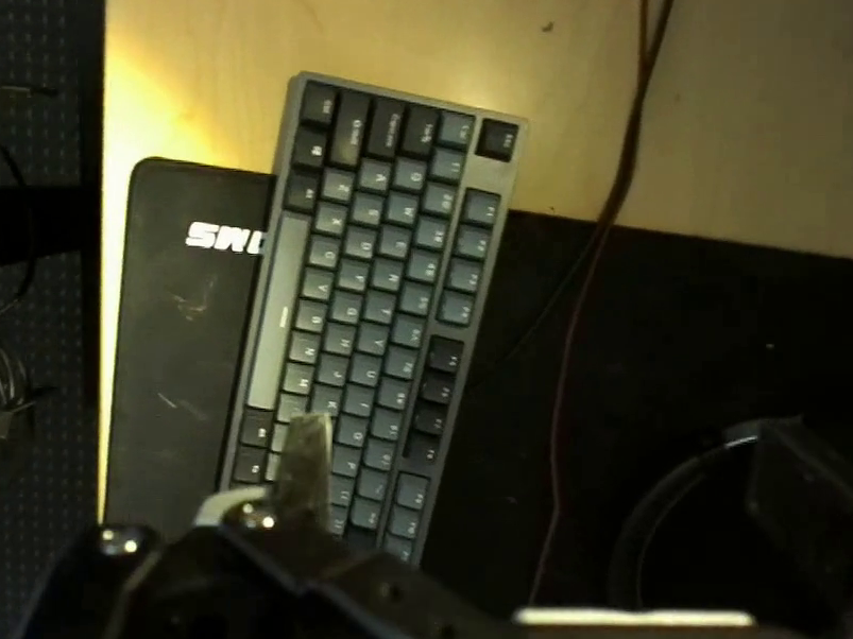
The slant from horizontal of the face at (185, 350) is 1°.
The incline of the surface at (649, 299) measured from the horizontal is 0°.
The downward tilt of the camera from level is 80°.
